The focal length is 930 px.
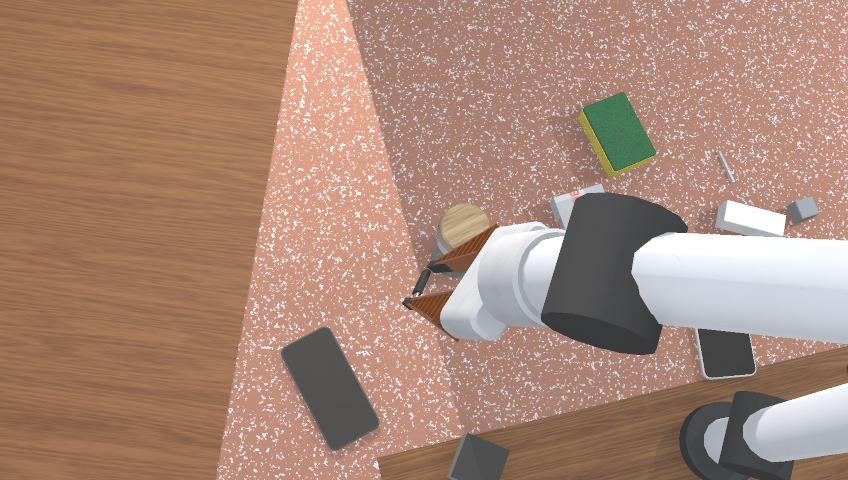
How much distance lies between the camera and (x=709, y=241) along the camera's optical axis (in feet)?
1.876

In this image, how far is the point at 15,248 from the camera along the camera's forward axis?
1878mm

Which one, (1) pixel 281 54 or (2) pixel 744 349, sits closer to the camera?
(2) pixel 744 349

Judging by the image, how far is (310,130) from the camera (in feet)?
4.254

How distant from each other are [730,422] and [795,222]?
0.362 metres

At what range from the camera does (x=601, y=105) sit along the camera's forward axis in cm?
129.5

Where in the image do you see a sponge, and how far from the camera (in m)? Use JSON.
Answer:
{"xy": [616, 135], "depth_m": 1.285}

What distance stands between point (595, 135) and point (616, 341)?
71.6 cm

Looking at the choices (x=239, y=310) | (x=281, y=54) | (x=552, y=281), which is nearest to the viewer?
(x=552, y=281)

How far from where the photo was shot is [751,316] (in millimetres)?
549

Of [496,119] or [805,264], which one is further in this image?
[496,119]

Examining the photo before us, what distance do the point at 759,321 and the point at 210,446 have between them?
4.720ft

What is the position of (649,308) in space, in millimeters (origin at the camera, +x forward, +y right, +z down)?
(586, 143, 43)

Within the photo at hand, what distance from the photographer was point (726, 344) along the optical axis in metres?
1.243

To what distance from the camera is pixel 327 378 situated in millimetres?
1199

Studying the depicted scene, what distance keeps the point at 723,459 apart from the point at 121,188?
4.417 ft

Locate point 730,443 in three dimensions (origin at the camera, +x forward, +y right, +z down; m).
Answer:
(1.065, 0.352, 0.234)

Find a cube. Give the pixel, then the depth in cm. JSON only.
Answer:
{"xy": [803, 209], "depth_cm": 128.3}

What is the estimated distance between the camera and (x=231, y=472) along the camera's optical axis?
1.169m
